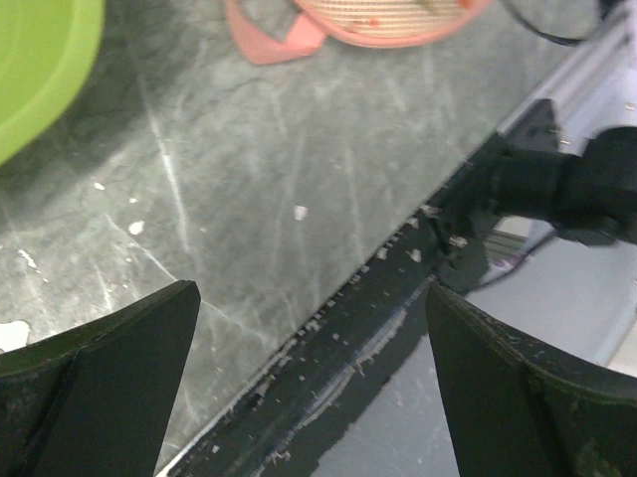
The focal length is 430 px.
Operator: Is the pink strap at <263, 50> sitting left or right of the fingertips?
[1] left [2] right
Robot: [1] left
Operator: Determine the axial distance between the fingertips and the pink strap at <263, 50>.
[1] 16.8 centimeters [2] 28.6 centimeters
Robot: [1] 16.8 centimeters
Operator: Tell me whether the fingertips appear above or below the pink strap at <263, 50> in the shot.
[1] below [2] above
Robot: [1] below
